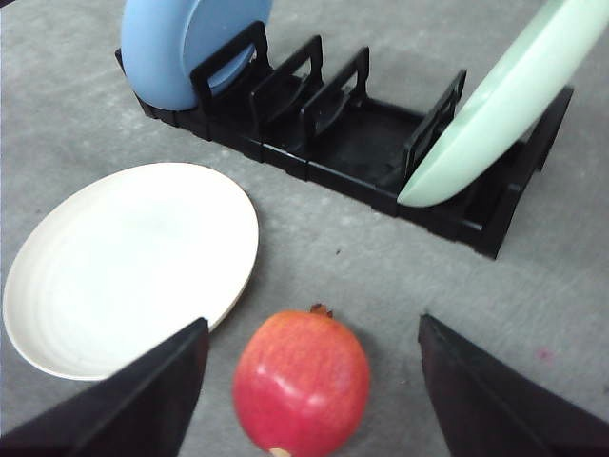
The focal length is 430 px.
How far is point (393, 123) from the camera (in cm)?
42.7
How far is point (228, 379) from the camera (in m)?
0.30
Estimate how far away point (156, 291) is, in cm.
35.0
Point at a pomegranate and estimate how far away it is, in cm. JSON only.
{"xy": [301, 383], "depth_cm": 22.6}
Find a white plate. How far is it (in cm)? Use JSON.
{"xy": [147, 252], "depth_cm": 37.7}
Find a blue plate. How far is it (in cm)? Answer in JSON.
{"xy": [167, 35], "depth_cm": 35.1}
